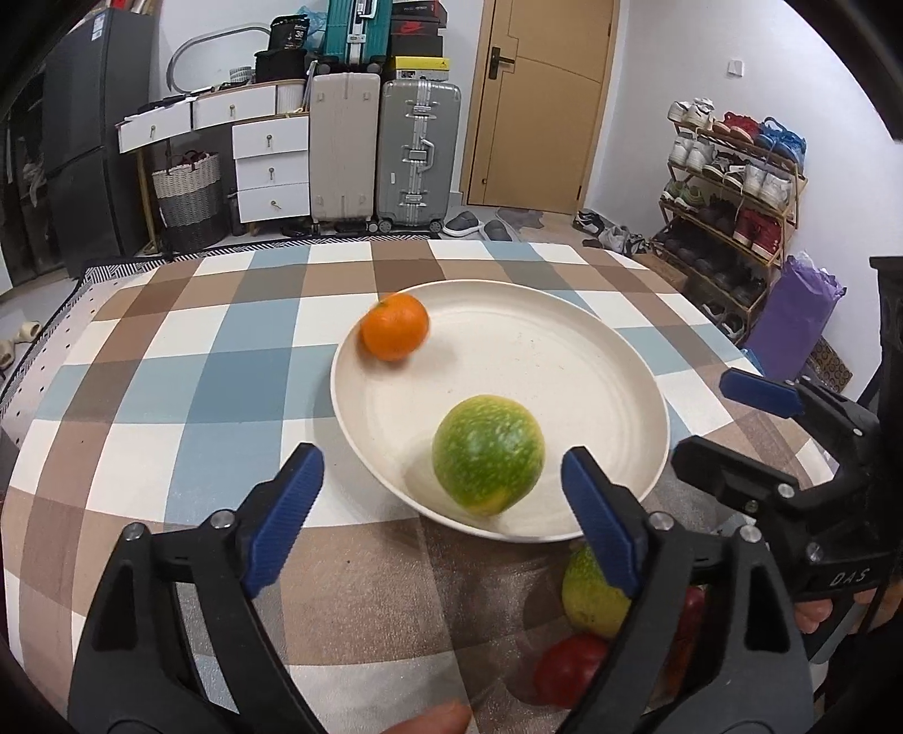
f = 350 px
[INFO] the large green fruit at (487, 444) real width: 44 mm
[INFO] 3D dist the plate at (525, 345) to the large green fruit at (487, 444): 137 mm
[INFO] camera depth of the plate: 245 mm
